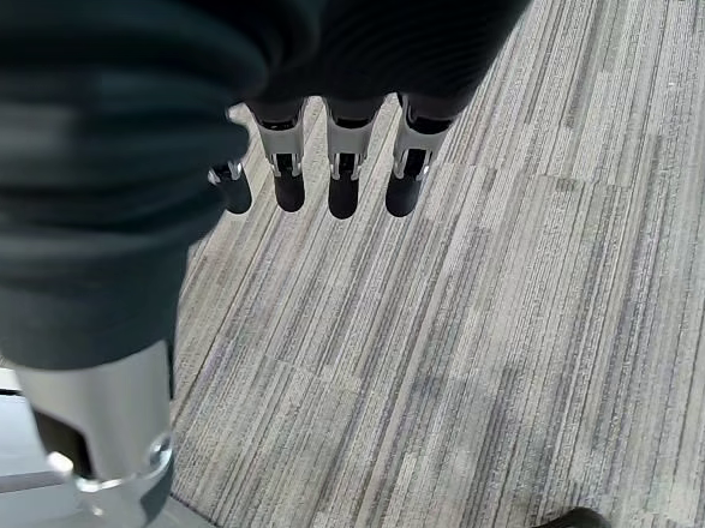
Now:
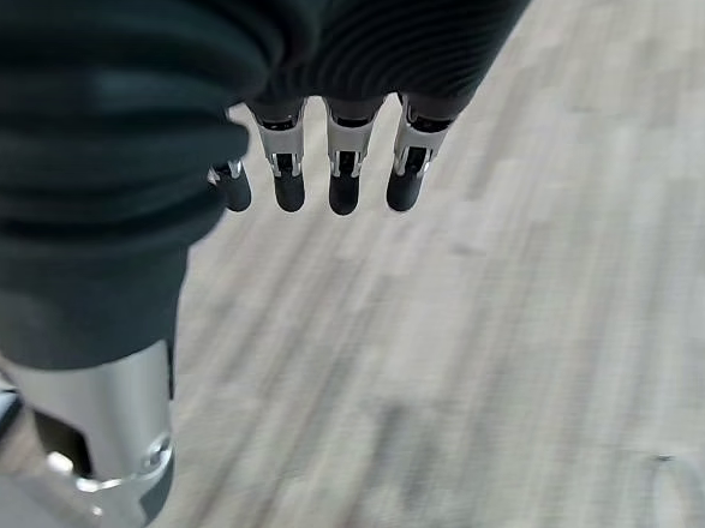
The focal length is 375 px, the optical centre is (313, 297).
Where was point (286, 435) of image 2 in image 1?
[392, 411]
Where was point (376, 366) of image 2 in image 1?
[478, 329]
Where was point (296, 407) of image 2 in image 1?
[397, 382]
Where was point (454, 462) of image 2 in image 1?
[586, 421]
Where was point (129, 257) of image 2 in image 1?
on the gripper
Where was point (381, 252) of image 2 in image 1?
[462, 207]
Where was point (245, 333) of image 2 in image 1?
[331, 313]
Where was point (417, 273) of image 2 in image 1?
[508, 222]
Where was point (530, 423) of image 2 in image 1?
[670, 368]
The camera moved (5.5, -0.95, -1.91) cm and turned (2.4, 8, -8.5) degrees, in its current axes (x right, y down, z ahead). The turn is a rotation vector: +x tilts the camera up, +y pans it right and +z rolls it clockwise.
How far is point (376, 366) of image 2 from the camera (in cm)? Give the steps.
Match in image 1: (478, 329)
Lens distortion: small
With the camera's turn undone = (478, 329) rotated by (-2.4, -8, 8.5) degrees = (412, 362)
Disparity in x = 412 − 376 = 36 px
Pixels from centre = 412 − 313 = 99 px
Depth = (focal length × move right − pixels from centre × move ahead) / disparity = (375 × 5.5 − 99 × (-1.91)) / 36 = (2062.5 − (-189.09)) / 36 = 2251.59 / 36 = 62.5 cm
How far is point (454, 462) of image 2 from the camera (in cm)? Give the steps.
Match in image 1: (586, 421)
Lens distortion: small
With the camera's turn undone = (586, 421) rotated by (-2.4, -8, 8.5) degrees = (496, 461)
Disparity in x = 496 − 454 = 42 px
Pixels from centre = 496 − 313 = 183 px
Depth = (focal length × move right − pixels from centre × move ahead) / disparity = (375 × 5.5 − 183 × (-1.91)) / 42 = (2062.5 − (-349.53)) / 42 = 2412.03 / 42 = 57.4 cm
